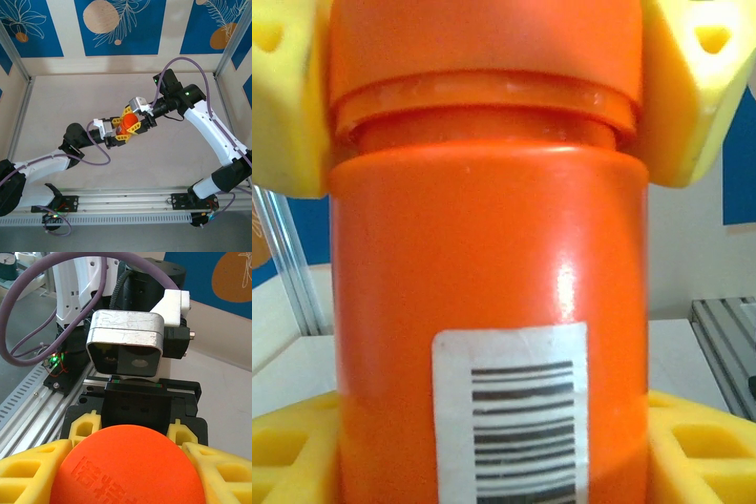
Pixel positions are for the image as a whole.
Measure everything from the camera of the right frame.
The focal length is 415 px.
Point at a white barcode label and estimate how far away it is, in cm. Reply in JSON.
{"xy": [512, 415], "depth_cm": 5.1}
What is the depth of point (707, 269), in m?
0.651
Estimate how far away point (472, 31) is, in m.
0.048
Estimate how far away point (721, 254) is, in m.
0.638
